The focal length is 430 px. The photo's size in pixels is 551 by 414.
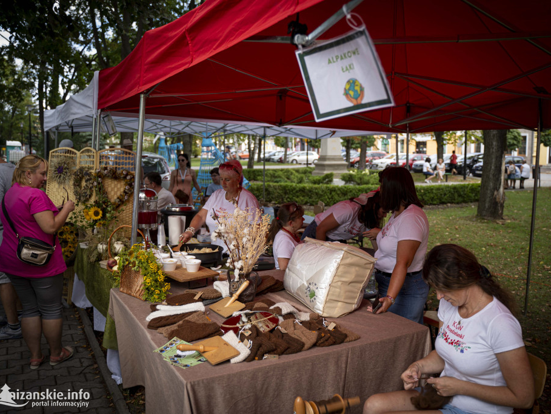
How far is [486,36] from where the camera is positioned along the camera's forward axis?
213 centimetres

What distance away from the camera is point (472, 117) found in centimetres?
490

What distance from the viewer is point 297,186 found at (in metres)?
14.9

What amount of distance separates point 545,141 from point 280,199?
2558 centimetres

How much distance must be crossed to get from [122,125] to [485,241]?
8.89 meters

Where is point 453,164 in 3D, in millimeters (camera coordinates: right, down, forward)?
(11489, -2764, 27696)

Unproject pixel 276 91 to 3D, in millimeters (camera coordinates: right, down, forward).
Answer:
(15, -1335, 5037)

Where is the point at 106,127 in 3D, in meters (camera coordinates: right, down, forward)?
(-2.62, -1.23, 6.83)

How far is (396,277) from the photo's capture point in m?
2.78

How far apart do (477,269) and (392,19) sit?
6.02 ft

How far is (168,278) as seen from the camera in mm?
3364

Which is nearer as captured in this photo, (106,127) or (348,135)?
(106,127)

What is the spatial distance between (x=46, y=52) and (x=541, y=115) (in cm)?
1129

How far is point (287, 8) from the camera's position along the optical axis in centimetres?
177

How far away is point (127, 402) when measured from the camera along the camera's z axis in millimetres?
3402

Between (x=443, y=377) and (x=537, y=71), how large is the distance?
2.45 metres

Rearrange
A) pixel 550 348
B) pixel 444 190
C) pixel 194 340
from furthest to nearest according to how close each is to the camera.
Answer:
pixel 444 190 > pixel 550 348 > pixel 194 340

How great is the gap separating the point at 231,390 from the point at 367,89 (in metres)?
1.37

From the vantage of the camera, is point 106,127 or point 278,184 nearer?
point 106,127

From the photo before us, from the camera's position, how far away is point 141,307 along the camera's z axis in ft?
9.14

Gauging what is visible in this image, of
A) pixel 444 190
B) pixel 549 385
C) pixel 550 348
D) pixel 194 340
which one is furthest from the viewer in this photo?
pixel 444 190

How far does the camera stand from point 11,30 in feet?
24.9

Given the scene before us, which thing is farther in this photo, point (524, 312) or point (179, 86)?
point (524, 312)
